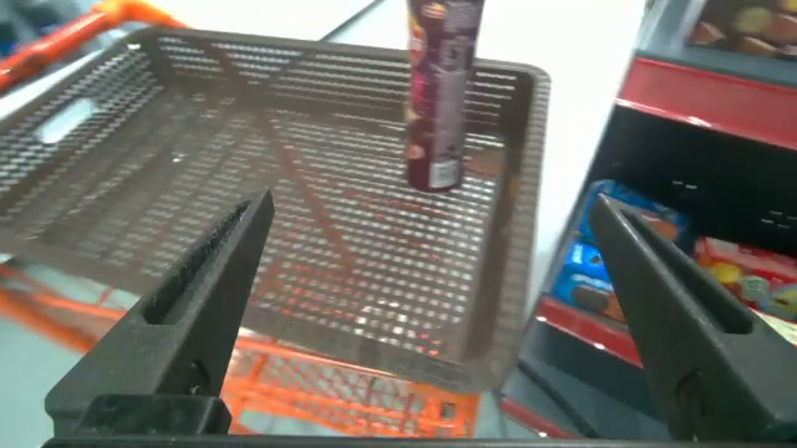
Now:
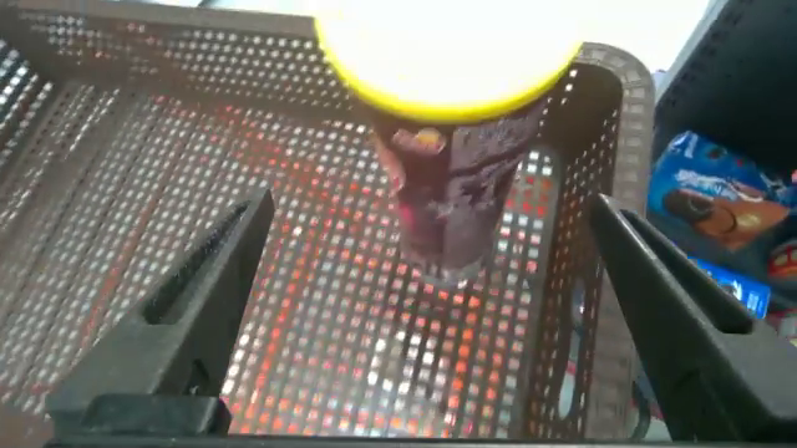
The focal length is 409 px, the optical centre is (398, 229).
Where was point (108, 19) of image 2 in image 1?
[224, 42]
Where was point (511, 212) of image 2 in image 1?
[471, 172]
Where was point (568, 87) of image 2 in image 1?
[511, 88]
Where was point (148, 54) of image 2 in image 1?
[241, 68]
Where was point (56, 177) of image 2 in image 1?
[150, 140]
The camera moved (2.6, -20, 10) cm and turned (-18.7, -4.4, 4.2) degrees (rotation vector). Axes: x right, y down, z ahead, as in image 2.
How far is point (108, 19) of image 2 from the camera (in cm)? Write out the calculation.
Same point in image 1: (224, 42)
Lens distortion: small
Without the rotation = (224, 42) rotated by (18.7, 4.4, -4.2) degrees = (203, -128)
Disparity in y = -128 - 19 = -147 px
Pixels from centre = -128 - 229 = -357 px
Depth = (focal length * move down - pixels from centre * move ahead) / disparity = (409 * (-20) - (-357) * 10) / (-147) = (-8180 - (-3570)) / (-147) = -4610 / (-147) = 31.4 cm
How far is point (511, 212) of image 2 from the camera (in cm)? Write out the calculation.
Same point in image 1: (471, 172)
Lens distortion: small
Without the rotation = (471, 172) rotated by (18.7, 4.4, -4.2) degrees = (504, 14)
Disparity in y = 14 - 212 = -198 px
Pixels from centre = 14 - 229 = -215 px
Depth = (focal length * move down - pixels from centre * move ahead) / disparity = (409 * (-20) - (-215) * 10) / (-198) = (-8180 - (-2150)) / (-198) = -6030 / (-198) = 30.5 cm
